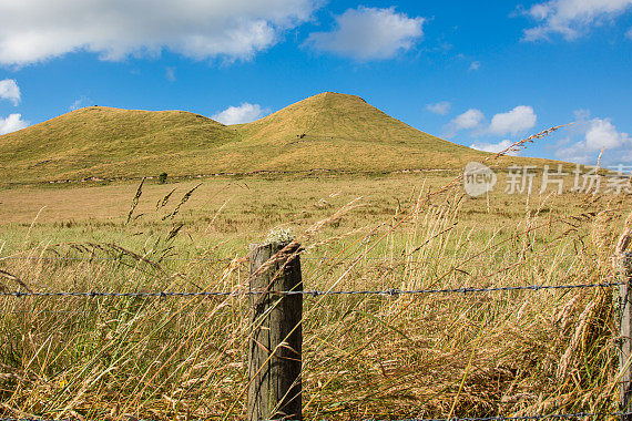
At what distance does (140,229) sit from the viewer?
16931 millimetres

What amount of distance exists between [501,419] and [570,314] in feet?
2.82

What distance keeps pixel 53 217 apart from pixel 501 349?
2613 centimetres

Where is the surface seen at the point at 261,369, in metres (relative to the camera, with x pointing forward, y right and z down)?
(2.06, -0.24, 0.67)

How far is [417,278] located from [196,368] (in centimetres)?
220

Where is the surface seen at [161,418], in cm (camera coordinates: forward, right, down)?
(233, -76, 102)

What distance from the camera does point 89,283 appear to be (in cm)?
439

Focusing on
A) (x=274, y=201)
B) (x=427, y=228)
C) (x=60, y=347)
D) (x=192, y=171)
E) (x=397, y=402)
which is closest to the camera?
(x=397, y=402)

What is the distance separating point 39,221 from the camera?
21.7 metres

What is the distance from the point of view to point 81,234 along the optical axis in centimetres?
1470

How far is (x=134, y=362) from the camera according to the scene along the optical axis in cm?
285

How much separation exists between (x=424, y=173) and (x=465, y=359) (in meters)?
61.2

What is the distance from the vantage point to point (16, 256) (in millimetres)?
2824

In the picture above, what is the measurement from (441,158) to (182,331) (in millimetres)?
76873

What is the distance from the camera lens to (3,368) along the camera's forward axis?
280 cm

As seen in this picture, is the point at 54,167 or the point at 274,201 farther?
the point at 54,167

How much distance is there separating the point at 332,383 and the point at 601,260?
180cm

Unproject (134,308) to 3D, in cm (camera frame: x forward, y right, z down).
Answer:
(368, -144, 78)

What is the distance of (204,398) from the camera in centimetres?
245

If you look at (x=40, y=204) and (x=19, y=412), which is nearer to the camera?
(x=19, y=412)

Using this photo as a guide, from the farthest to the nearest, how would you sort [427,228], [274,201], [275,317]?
1. [274,201]
2. [427,228]
3. [275,317]

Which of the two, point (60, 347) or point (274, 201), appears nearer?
point (60, 347)

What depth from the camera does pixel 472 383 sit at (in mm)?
2950
